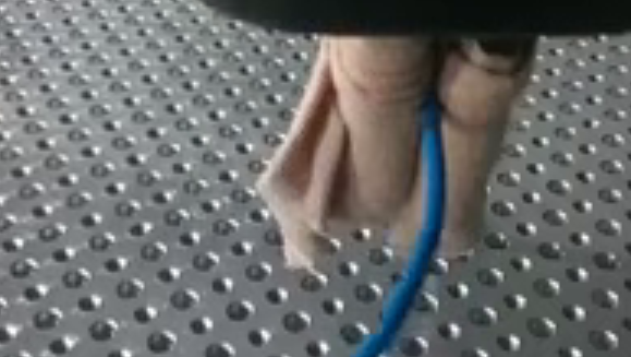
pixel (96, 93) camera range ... 456 mm
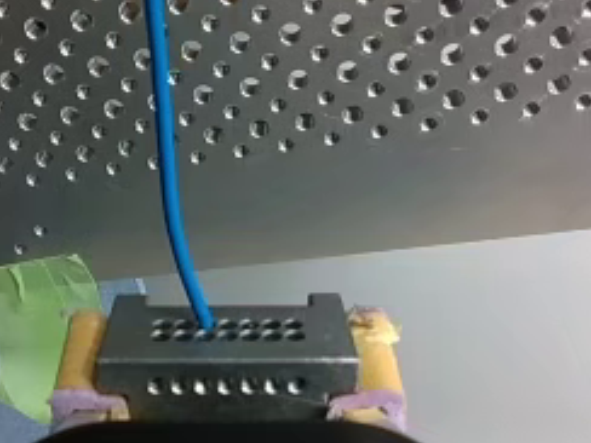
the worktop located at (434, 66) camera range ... 296 mm
